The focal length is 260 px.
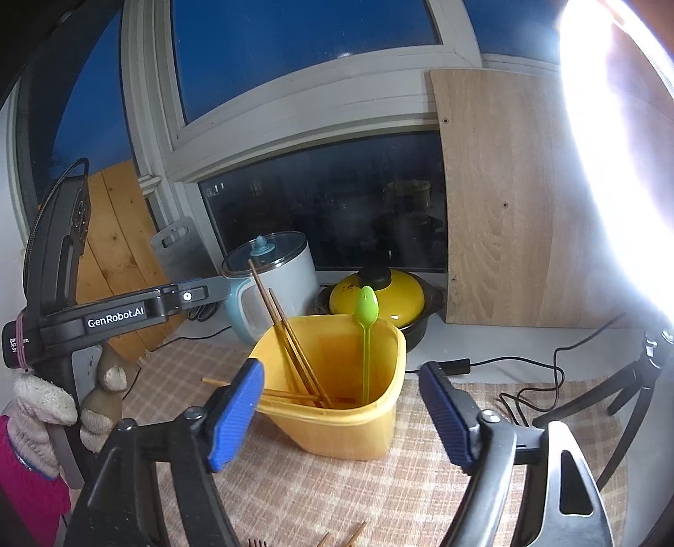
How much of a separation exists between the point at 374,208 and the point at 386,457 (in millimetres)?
432

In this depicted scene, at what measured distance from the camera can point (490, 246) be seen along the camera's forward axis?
0.34 meters

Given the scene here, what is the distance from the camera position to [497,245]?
332mm

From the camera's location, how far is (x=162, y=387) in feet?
1.31

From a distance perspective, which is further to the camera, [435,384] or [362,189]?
[362,189]

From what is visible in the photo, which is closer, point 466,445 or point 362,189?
point 466,445

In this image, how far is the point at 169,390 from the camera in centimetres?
39.3

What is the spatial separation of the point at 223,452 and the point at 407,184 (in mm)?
483

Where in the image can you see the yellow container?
(349, 428)

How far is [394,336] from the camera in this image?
0.23 meters

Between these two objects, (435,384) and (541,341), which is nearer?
(435,384)

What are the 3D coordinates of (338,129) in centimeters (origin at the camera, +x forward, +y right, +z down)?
(37.8, -0.1, -27.8)

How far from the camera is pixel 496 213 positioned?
1.024 ft

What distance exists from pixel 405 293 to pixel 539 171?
0.28m

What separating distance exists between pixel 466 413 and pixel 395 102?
40.6cm

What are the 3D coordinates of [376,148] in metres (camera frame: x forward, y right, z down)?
(0.419, 0.067, -0.263)

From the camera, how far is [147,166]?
18.97 inches

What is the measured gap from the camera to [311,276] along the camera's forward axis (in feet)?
1.55
